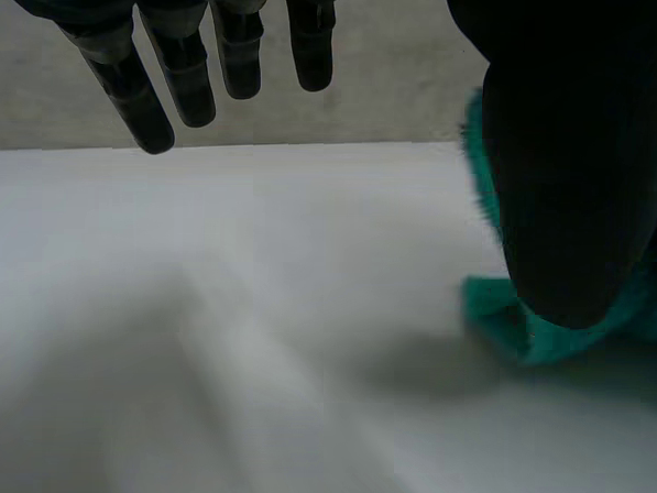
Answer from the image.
distance camera to the surface at x=405, y=55 (metres): 0.755
nearer item, the surface at x=294, y=132 vs the surface at x=127, y=357: surface at x=127, y=357
which farther the surface at x=252, y=108 vs the surface at x=24, y=67: surface at x=252, y=108
depth at the surface at x=232, y=149 (metres): 0.626
the surface at x=251, y=166 camera range (metres): 0.525
